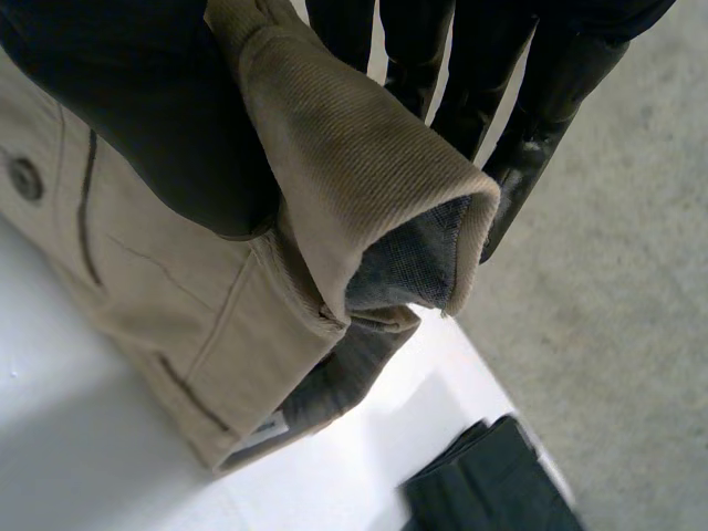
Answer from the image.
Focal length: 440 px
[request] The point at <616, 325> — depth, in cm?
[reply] 64.9 cm
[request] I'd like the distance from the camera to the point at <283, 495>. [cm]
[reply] 30.3 cm
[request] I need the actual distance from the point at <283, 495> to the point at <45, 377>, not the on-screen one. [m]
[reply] 0.170 m
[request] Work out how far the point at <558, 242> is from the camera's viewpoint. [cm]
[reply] 66.9 cm
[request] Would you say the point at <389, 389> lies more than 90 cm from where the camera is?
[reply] Nope
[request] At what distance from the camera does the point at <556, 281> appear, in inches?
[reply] 26.7 in
